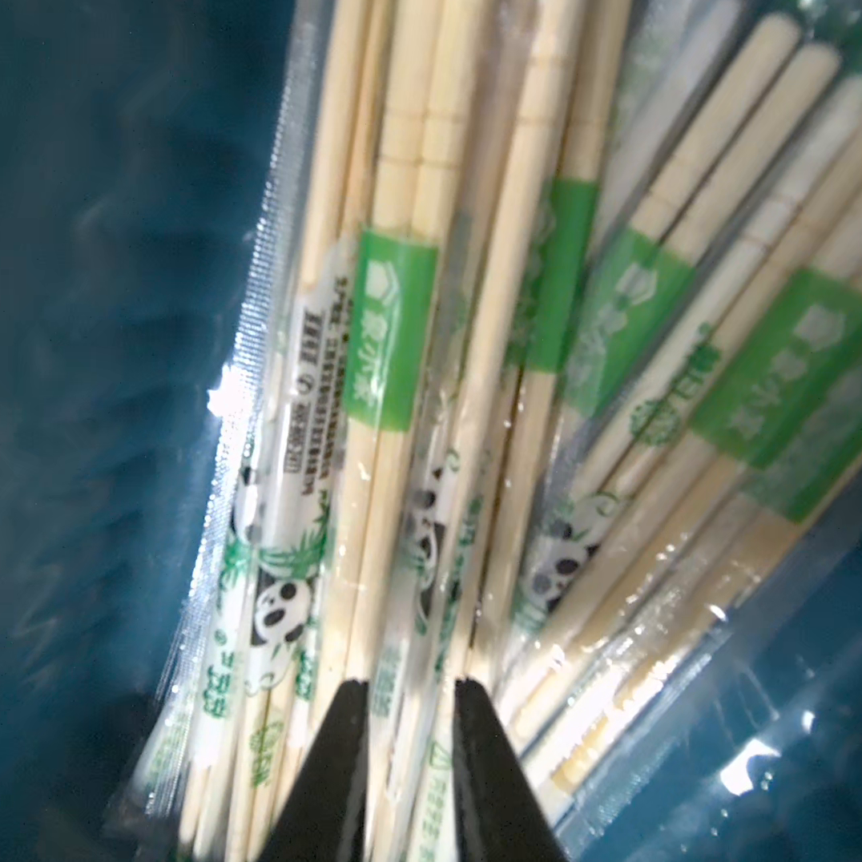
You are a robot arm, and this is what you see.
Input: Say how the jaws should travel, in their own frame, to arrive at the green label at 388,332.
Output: 0.3 centimeters left, 6.1 centimeters up, 0.9 centimeters forward
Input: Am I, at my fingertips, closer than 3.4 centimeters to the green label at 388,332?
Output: nope
